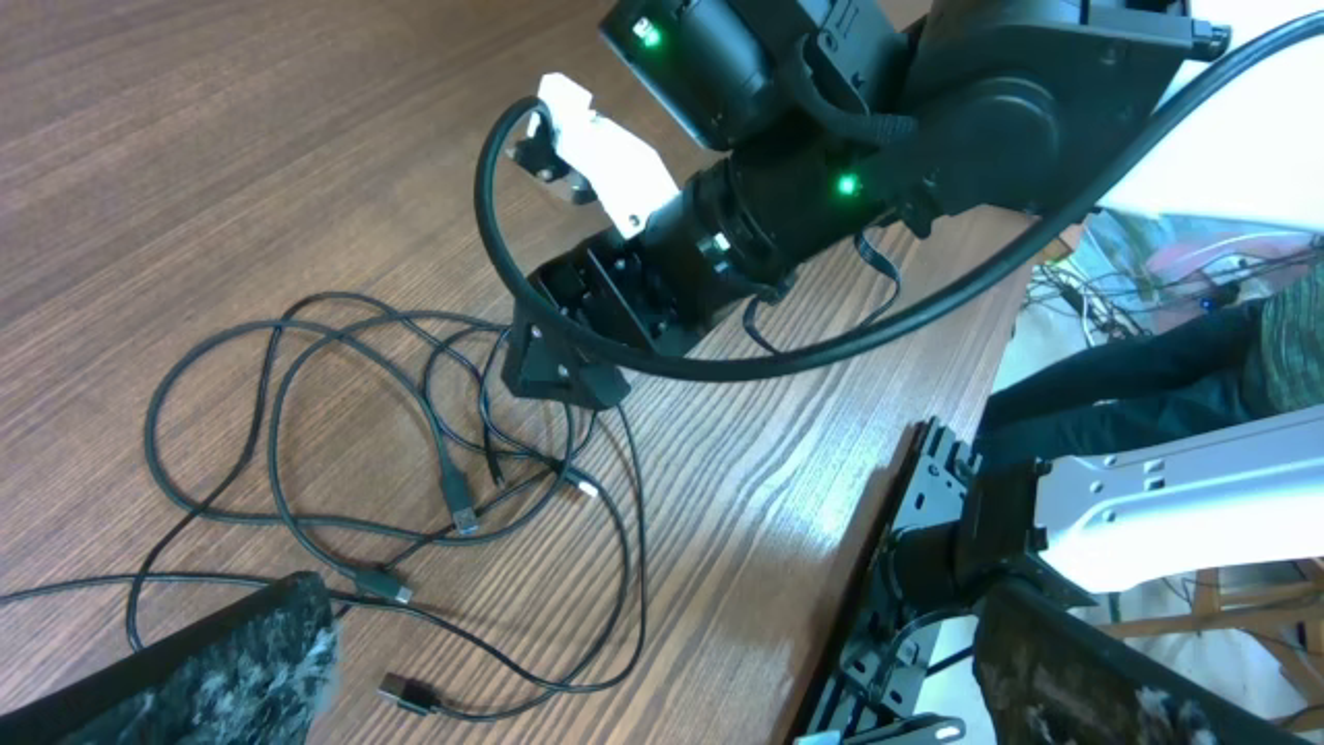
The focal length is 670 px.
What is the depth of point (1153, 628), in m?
1.55
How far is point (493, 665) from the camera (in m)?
0.39
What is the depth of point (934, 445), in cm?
57.7
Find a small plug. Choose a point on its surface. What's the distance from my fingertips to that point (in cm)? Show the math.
Where the fingertips would meet: at (656, 610), depth ≈ 9.5 cm
Small plug: at (402, 692), depth ≈ 36.1 cm
Ahead = object depth − fingertip depth = 36.1 − 9.5 = 26.6 cm
Right of the fingertips ≈ -14.1 cm
Down from the fingertips ≈ 13.9 cm
Distance = √(ahead² + right² + down²) = √(26.6² + (-14.1)² + 13.9²) = 33.2 cm
